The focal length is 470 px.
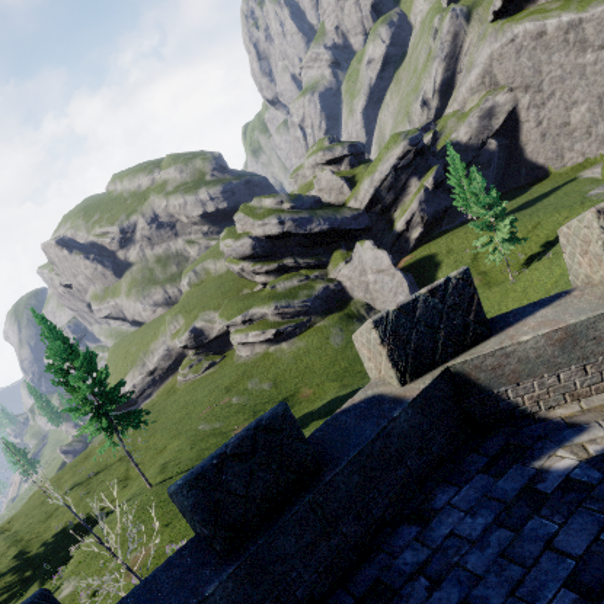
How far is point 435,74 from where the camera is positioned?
74107mm

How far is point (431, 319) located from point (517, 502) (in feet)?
7.25

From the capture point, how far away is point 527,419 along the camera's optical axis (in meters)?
5.77

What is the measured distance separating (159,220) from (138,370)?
2928cm

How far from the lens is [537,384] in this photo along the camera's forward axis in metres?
5.66

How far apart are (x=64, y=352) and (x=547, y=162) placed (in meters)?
62.0

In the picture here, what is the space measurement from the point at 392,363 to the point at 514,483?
186 centimetres

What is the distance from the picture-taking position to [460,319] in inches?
227

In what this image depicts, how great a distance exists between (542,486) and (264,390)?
4278 centimetres

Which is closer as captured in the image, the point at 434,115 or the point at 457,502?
the point at 457,502

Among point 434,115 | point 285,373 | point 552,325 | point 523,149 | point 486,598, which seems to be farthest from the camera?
point 434,115

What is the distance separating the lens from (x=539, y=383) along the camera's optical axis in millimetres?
5656

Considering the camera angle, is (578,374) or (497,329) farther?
(497,329)

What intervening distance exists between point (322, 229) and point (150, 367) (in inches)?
1175

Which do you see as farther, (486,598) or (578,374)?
(578,374)

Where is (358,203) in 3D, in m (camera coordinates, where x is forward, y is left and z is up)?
(62.02, -7.02, 12.17)

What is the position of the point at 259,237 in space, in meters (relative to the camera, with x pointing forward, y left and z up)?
(59.11, 5.40, 7.58)

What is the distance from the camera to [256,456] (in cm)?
439

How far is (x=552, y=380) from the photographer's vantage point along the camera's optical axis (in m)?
5.63

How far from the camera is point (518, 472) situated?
5.01 meters

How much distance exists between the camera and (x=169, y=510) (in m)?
28.5

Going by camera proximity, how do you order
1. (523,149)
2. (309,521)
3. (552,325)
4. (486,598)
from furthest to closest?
(523,149), (552,325), (309,521), (486,598)

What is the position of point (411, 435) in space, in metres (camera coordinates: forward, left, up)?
(5.32, -1.26, -1.57)
